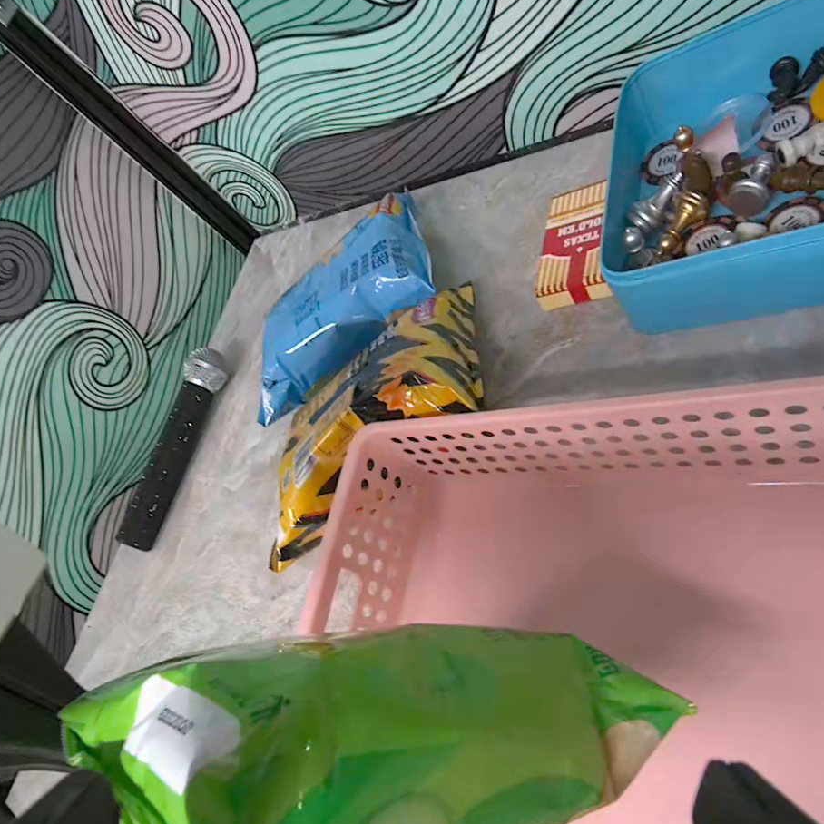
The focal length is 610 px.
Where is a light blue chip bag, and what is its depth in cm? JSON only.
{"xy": [369, 279], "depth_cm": 51.9}
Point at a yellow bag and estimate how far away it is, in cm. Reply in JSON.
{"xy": [411, 373], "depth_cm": 42.3}
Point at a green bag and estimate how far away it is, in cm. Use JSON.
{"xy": [315, 770], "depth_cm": 15.7}
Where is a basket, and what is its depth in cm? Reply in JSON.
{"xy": [799, 543], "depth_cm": 30.7}
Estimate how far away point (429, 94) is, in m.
0.606
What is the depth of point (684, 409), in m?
0.299
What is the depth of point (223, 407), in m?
0.723
